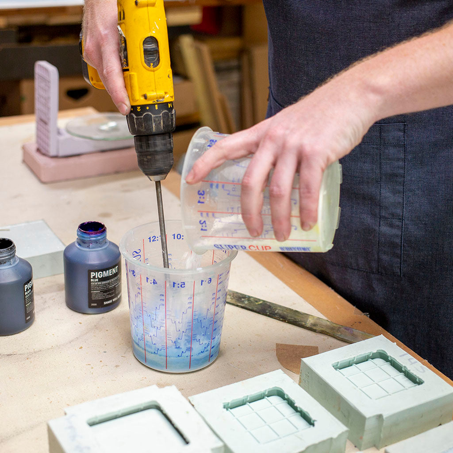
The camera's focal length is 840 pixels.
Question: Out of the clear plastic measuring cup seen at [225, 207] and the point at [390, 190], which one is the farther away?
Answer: the point at [390, 190]

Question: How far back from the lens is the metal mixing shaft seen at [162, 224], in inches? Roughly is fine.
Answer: 30 inches

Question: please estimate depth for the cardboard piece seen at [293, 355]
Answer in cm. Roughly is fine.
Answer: 78 centimetres

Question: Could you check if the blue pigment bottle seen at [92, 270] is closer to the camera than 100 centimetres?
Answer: yes

